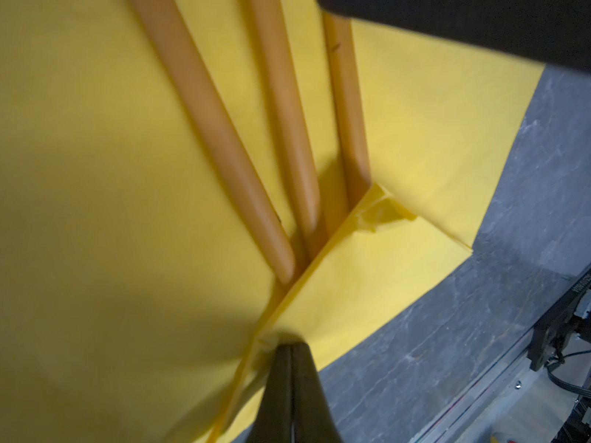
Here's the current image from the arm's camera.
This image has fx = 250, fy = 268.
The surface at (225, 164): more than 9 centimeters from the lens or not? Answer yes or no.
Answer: no
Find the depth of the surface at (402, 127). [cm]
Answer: 9.0 centimeters
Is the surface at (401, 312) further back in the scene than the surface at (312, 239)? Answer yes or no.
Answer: yes
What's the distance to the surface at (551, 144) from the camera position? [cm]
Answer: 16.4 centimeters
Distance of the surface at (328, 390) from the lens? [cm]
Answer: 12.1 centimeters
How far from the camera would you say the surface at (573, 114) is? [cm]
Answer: 16.8 centimeters
